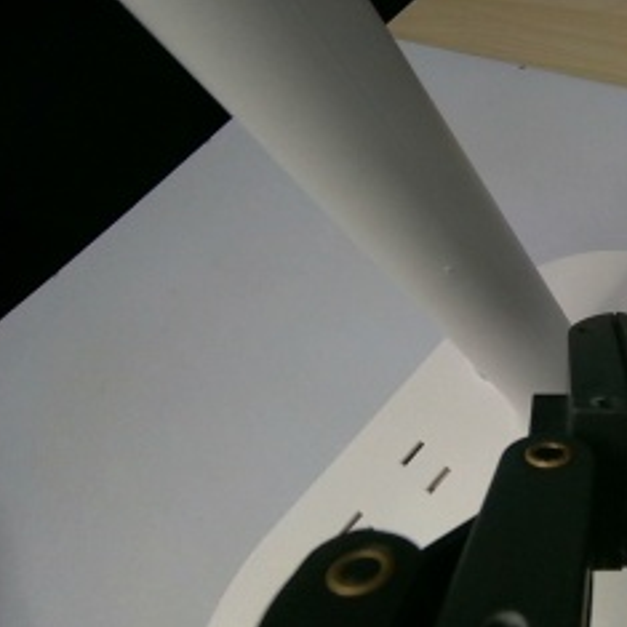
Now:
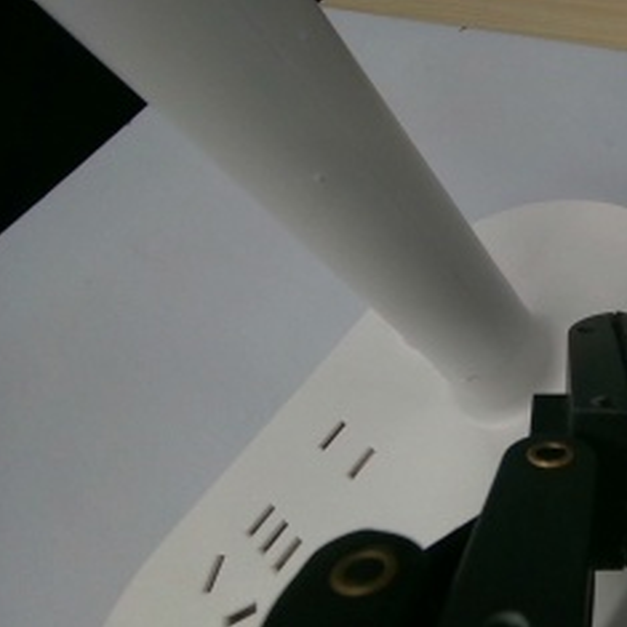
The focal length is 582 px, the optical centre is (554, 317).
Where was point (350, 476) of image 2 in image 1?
[429, 490]
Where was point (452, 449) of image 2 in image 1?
hidden
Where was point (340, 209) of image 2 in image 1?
[460, 287]
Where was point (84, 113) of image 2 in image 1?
[168, 130]
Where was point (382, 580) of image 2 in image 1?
on the gripper
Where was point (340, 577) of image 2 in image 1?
on the gripper
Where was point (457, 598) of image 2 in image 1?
on the gripper
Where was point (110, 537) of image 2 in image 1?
[202, 527]
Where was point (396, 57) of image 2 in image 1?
[459, 92]
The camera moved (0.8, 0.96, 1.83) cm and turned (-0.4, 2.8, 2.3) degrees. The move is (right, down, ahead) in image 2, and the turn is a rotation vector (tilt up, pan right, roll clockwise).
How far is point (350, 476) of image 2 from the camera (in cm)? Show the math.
Same point in image 1: (429, 490)
Lens distortion: small
Corrected for the turn = (429, 490) rotated by (0.4, -2.8, -2.3) degrees = (406, 493)
Parallax in x = 406 − 350 = 56 px
Pixels from centre = 406 − 554 = -148 px
Depth = (focal length × move right − pixels from centre × move ahead) ÷ parallax = (582 × 0.8 − (-148) × 1.83) ÷ 56 = (465.6 − (-270.84)) ÷ 56 = 736.44 ÷ 56 = 13.2 cm
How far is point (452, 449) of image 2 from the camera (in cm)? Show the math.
Same point in image 1: hidden, so can't triangulate
Estimated depth ≈ 12.5 cm
